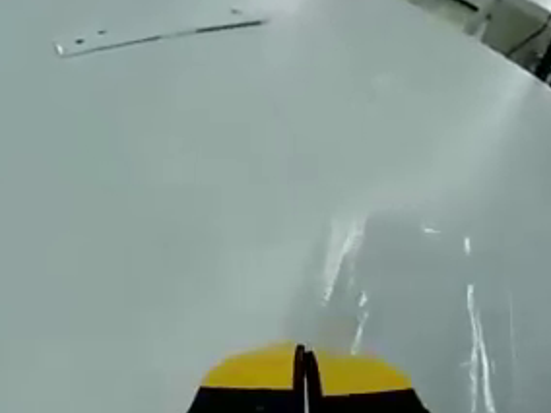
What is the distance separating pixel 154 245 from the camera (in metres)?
0.261

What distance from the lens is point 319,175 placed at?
33.8 cm

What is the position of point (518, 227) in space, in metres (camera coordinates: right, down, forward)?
(0.226, 0.026, 0.335)

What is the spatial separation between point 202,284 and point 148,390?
77 mm

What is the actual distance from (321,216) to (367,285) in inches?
2.61

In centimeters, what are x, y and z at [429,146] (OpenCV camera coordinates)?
(16.0, -6.0, 40.1)

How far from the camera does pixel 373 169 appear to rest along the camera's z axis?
35.8 cm

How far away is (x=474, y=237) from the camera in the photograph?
1.043 ft

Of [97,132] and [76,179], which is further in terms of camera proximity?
[97,132]

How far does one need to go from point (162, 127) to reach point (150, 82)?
0.077 meters

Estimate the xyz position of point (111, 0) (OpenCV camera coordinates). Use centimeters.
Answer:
(-25.2, -29.9, 52.5)

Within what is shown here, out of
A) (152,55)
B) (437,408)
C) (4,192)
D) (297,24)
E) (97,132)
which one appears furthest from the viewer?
(297,24)

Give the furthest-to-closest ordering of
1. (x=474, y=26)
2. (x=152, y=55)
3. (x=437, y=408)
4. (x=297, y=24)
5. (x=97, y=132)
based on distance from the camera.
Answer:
(x=474, y=26)
(x=297, y=24)
(x=152, y=55)
(x=97, y=132)
(x=437, y=408)

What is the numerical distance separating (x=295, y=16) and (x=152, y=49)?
258 millimetres

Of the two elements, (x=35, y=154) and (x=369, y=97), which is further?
(x=369, y=97)

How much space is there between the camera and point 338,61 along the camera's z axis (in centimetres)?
50.3

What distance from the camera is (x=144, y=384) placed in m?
0.197

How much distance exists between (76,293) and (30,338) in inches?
1.65

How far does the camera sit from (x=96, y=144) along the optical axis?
1.034 feet

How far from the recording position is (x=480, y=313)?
264mm

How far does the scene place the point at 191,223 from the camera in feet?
0.916

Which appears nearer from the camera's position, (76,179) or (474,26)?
(76,179)

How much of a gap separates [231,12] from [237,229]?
0.408 metres
